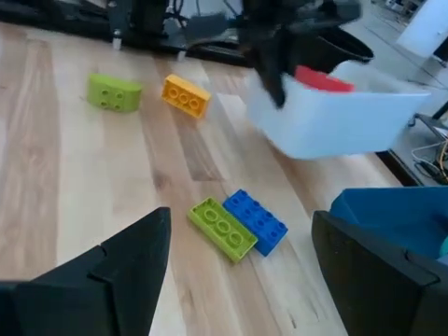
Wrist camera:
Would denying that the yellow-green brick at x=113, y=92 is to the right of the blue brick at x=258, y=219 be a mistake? no
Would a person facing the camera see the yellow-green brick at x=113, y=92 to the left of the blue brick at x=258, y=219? no
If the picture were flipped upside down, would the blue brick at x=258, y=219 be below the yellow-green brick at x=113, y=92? no
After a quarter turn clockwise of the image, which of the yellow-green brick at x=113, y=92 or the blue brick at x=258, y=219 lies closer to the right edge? the yellow-green brick
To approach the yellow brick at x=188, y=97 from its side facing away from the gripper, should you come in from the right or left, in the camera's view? left
